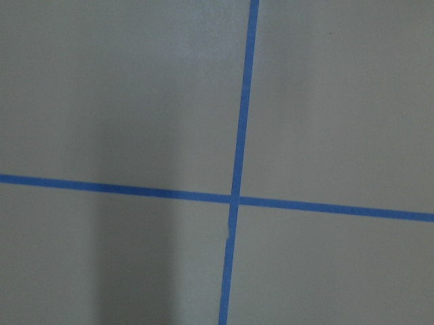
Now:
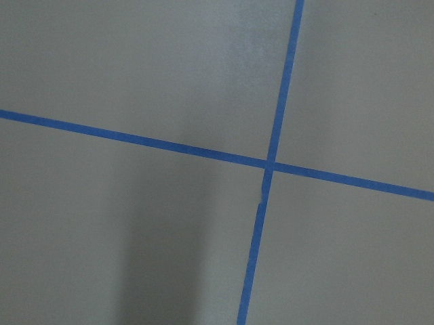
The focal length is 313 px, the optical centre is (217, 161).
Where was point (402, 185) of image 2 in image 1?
[364, 206]
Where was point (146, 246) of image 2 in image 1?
[117, 293]
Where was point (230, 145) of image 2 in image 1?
[193, 183]
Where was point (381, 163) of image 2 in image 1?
[343, 187]
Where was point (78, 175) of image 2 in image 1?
[38, 230]
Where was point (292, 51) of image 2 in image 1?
[248, 80]
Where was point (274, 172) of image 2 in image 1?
[239, 206]
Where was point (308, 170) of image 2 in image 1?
[273, 201]
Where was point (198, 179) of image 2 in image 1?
[163, 220]
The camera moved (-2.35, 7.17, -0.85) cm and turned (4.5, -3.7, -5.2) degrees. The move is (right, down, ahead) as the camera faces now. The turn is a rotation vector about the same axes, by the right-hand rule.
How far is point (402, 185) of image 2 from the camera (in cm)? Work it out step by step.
Match in image 1: (364, 206)
Lens distortion: small
Corrected for the turn = (364, 206) rotated by (-4.5, 3.7, 5.2) degrees = (386, 248)
Parallax in y = 248 - 185 = 63 px
Pixels from centre = 248 - 161 = 87 px
Depth = (focal length * move down - pixels from centre * move ahead) / parallax = (313 * 7.17 - 87 * (-0.85)) / 63 = (2244.21 - (-73.95)) / 63 = 2318.16 / 63 = 36.8 cm
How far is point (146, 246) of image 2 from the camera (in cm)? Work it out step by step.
Match in image 1: (117, 293)
Lens distortion: small
Corrected for the turn = (117, 293) rotated by (-4.5, 3.7, 5.2) degrees = (123, 311)
Parallax in y = 311 - 246 = 65 px
Pixels from centre = 311 - 161 = 150 px
Depth = (focal length * move down - pixels from centre * move ahead) / parallax = (313 * 7.17 - 150 * (-0.85)) / 65 = (2244.21 - (-127.5)) / 65 = 2371.71 / 65 = 36.5 cm
